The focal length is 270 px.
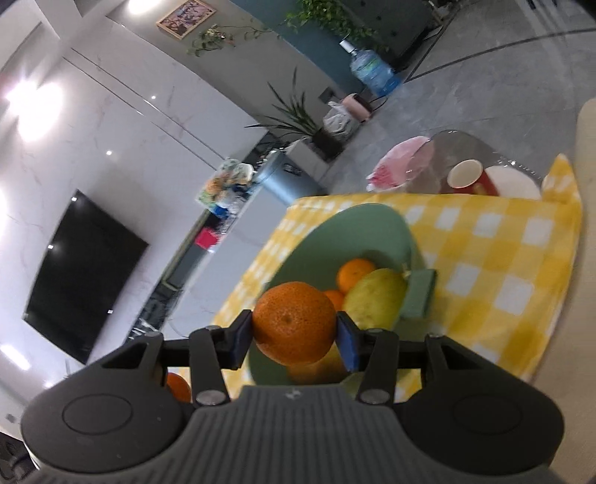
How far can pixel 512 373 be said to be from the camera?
0.432ft

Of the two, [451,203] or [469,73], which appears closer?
[451,203]

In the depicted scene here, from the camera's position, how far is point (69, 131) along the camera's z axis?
143.6 cm

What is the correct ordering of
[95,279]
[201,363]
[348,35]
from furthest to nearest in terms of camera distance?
[348,35], [95,279], [201,363]

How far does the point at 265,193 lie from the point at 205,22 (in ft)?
5.235

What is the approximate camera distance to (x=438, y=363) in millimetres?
68

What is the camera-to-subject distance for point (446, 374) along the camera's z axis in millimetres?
62

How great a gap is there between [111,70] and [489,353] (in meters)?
2.472

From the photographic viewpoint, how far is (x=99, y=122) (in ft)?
4.979

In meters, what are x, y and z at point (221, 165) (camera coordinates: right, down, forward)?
(-0.516, -0.608, 1.895)

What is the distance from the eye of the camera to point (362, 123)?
1.954 meters

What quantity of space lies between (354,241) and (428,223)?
0.087 meters

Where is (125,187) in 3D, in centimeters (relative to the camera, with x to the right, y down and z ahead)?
(-118.2, -44.6, 168.0)

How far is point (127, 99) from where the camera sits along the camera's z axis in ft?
5.118

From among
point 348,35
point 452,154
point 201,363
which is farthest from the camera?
point 348,35

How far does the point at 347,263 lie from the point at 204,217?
1.798m

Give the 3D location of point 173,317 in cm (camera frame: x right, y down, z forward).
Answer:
(-79.5, 44.3, 169.6)

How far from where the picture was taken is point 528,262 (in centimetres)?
16.2

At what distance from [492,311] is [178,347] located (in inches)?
8.22

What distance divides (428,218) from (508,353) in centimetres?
18.0

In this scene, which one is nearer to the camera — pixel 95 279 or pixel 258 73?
pixel 95 279

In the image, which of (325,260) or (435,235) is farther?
(325,260)

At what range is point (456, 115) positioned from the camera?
104.1 centimetres
